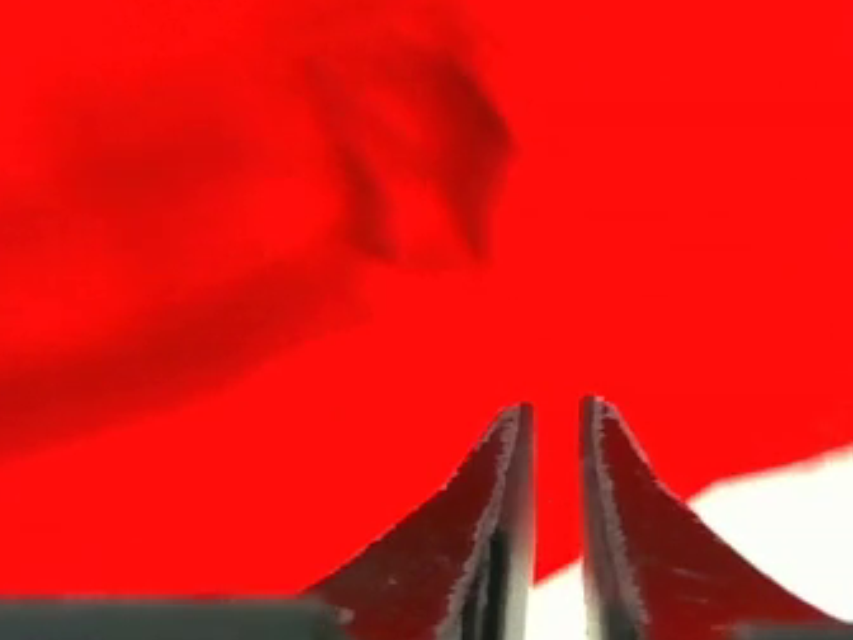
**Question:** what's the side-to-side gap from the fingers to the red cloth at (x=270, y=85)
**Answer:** Left 5.6 centimetres.

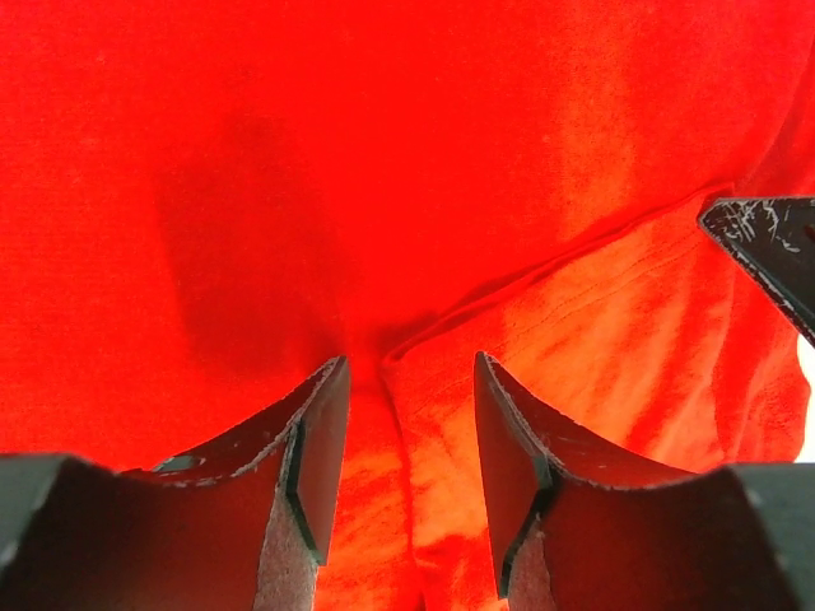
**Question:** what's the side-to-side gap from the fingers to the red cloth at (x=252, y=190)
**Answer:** Left 4.0 centimetres.

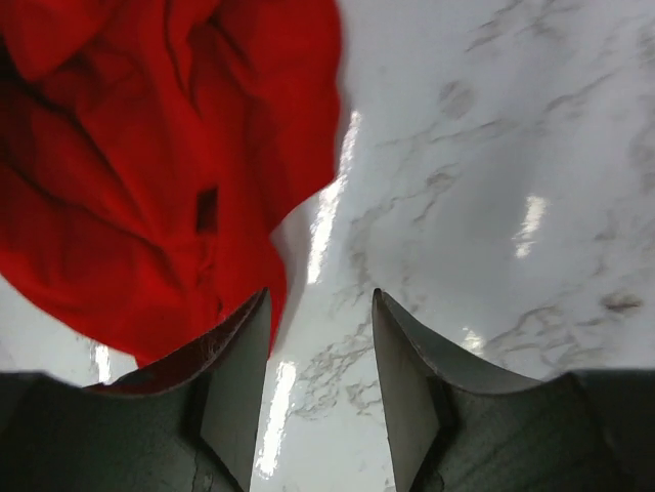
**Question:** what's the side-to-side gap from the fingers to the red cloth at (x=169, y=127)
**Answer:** Left 6.2 centimetres.

